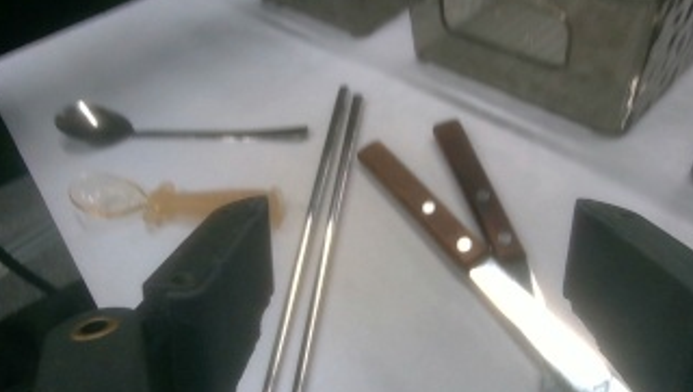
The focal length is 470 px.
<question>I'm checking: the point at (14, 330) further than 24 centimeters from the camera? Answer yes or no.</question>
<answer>yes</answer>
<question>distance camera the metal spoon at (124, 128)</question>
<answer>Approximately 33.3 centimeters.</answer>
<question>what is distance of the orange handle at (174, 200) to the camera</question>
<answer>Approximately 26.3 centimeters.</answer>
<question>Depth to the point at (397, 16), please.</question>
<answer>It's about 37.3 centimeters away.</answer>
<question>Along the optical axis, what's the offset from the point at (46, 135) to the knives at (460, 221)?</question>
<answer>Just about -14.5 centimeters.</answer>
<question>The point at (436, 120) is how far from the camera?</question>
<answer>The depth is 27.9 centimeters.</answer>
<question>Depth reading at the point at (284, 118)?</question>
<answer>Close to 31.1 centimeters.</answer>
